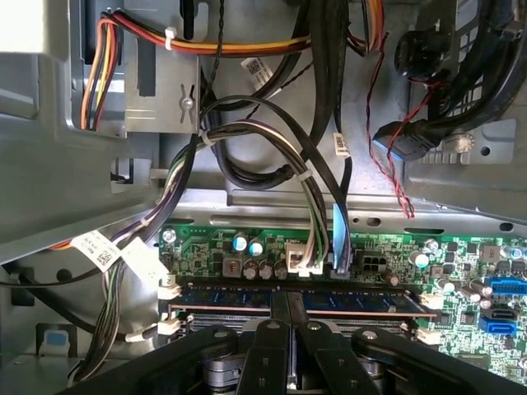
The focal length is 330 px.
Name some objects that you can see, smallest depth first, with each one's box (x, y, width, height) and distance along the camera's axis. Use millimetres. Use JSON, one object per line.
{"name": "multicolored wire bundle", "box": [347, 0, 38, 57], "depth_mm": 141}
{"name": "black cable", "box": [203, 95, 148, 178], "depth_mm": 156}
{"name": "white cable label", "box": [71, 230, 50, 42], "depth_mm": 165}
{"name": "white cable label", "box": [121, 237, 48, 49], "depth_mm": 168}
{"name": "black cable", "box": [86, 25, 23, 105], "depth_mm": 180}
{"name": "white cable label", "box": [333, 132, 18, 25], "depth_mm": 182}
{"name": "white cable label", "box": [240, 58, 42, 39], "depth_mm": 184}
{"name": "green motherboard", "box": [159, 224, 368, 161], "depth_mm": 189}
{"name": "blue SATA port", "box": [478, 317, 39, 20], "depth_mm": 193}
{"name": "blue SATA port", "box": [488, 277, 39, 18], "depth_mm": 194}
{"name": "black cable", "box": [0, 268, 101, 22], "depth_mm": 203}

